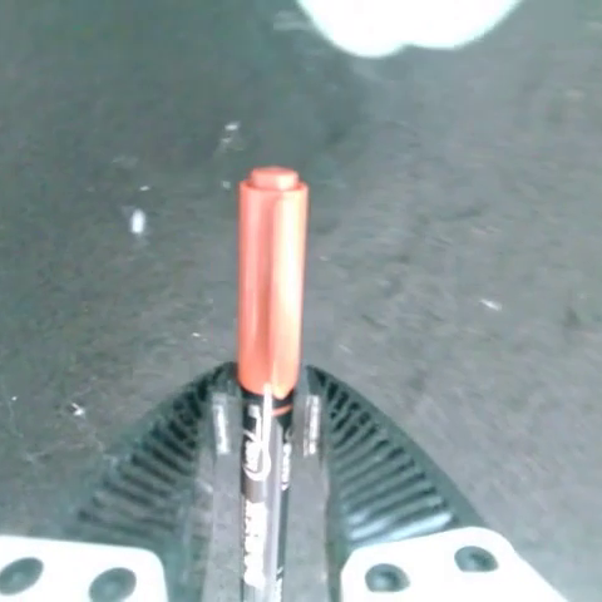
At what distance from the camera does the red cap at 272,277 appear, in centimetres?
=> 11.9 cm
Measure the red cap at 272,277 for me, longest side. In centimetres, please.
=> 4.9 cm
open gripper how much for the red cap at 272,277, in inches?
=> 0.5 in
